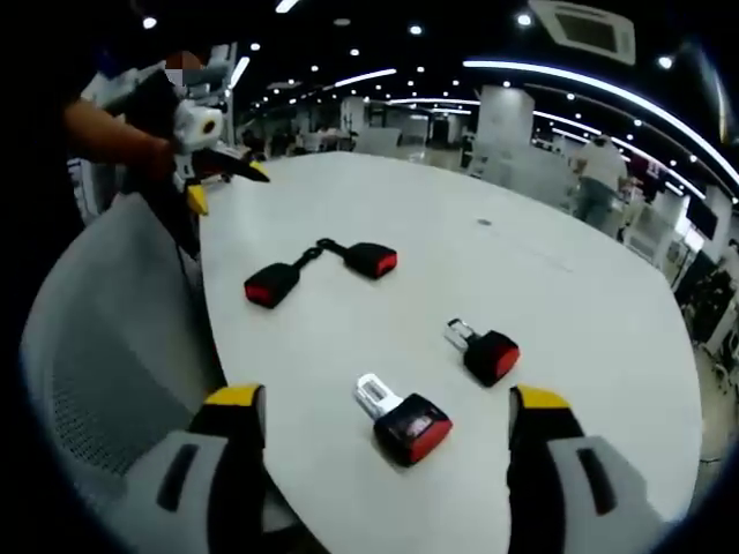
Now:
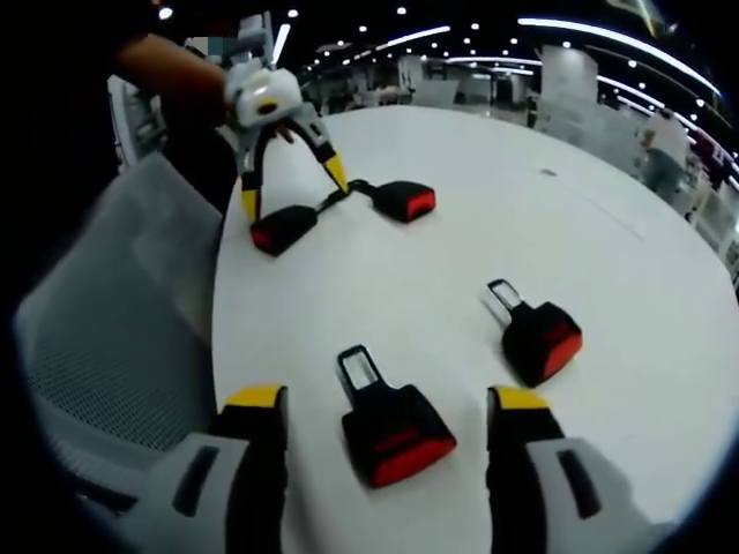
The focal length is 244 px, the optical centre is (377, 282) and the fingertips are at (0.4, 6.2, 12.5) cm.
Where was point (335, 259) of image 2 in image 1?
[325, 311]
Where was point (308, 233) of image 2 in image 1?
[294, 289]
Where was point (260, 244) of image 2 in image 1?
[255, 299]
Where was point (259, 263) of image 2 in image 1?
[257, 317]
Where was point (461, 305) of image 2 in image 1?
[427, 339]
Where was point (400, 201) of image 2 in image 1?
[370, 262]
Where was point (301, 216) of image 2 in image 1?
[289, 274]
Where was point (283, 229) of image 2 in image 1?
[277, 286]
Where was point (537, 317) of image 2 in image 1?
[485, 342]
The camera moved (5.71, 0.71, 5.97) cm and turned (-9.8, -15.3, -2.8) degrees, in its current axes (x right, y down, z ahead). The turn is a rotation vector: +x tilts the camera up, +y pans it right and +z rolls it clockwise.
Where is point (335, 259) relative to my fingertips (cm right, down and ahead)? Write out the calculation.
In image 1: (325, 311)
Lens distortion: small
Corrected for the turn = (325, 311) rotated by (9.8, 15.3, 2.8) degrees = (391, 268)
Shift in x = 391 − 335 = 56 px
Pixels from centre = 391 − 377 = 14 px
Depth = (focal length × move right − pixels from centre × move ahead) ÷ shift = (244 × 5.71 − 14 × 5.97) ÷ 56 = (1393.24 − 83.58) ÷ 56 = 1309.66 ÷ 56 = 23.4 cm
Right of the camera = (x − centre x) × depth ÷ focal length = (335 − 377) × 23.4 ÷ 244 = -4.0 cm
Down from the camera = (y − centre y) × depth ÷ focal length = (259 − 282) × 23.4 ÷ 244 = -2.2 cm
From the fingertips = (right, down, depth) − fingertips = (-4.0, -2.2, 23.4) − (0.4, 6.2, 12.5) = (-4.4, -8.4, 10.9) cm
Would closing now pinch that exact spot? no
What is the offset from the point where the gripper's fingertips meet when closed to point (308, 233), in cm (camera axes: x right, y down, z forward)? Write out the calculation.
In image 1: (294, 289)
Lens distortion: small
Corrected for the turn = (294, 289) rotated by (9.8, 15.3, 2.8) degrees = (363, 245)
Shift in x = 363 − 308 = 55 px
Pixels from centre = 363 − 377 = -14 px
Depth = (focal length × move right − pixels from centre × move ahead) ÷ shift = (244 × 5.71 − (-14) × 5.97) ÷ 55 = (1393.24 − (-83.58)) ÷ 55 = 1476.82 ÷ 55 = 26.9 cm
Right of the camera ≈ -7.9 cm
Down from the camera ≈ -5.6 cm
From the fingertips = (right, down, depth) − fingertips = (-7.9, -5.6, 26.9) − (0.4, 6.2, 12.5) = (-8.3, -11.8, 14.4) cm
Would closing now pinch that exact spot? no
